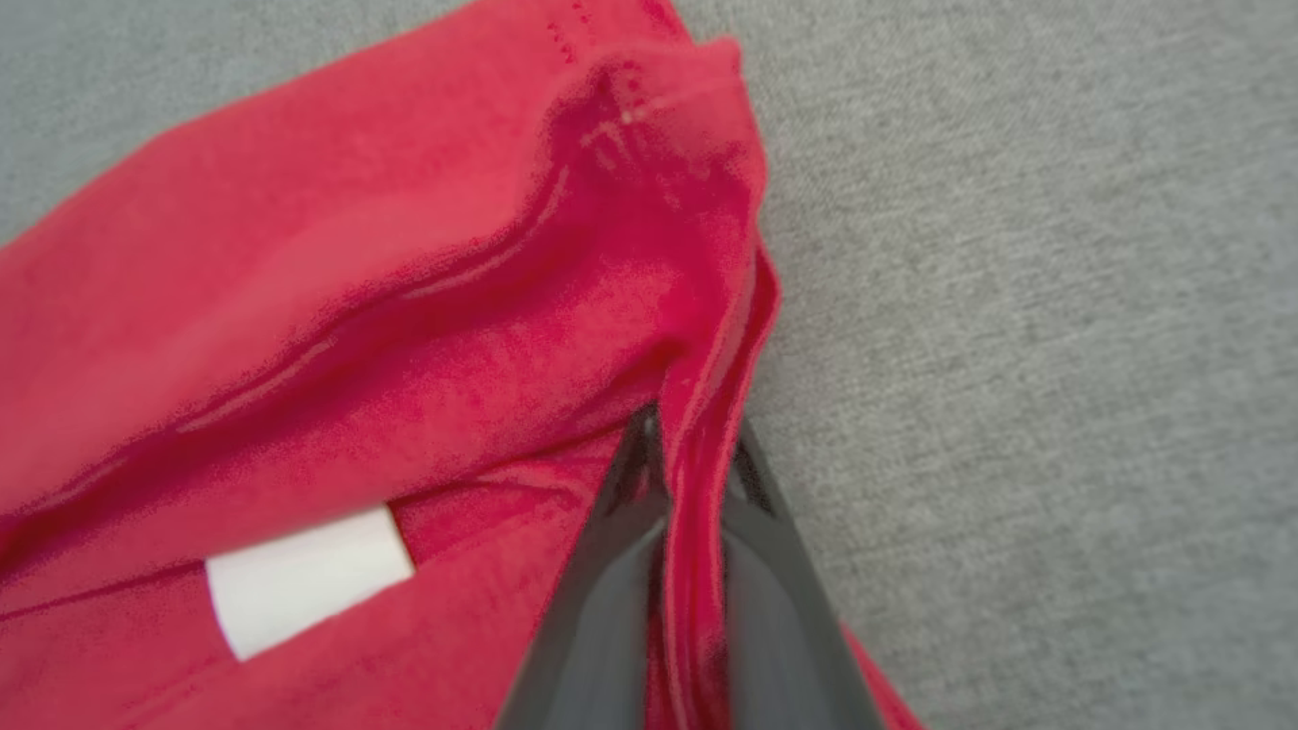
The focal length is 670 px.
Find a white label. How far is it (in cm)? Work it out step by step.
Pixel: (308, 576)
Opposite edges: (215, 614), (399, 534)
Size in pixels = sqrt((399 - 215)^2 + (614 - 534)^2) = 201 px
Real size ≈ 2.9 cm
Depth = focal length * real size / size in pixels = 670 * 2.9 / 201 = 9.7 cm
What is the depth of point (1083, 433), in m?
0.09
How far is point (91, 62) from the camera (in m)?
0.16
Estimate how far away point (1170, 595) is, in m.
0.08
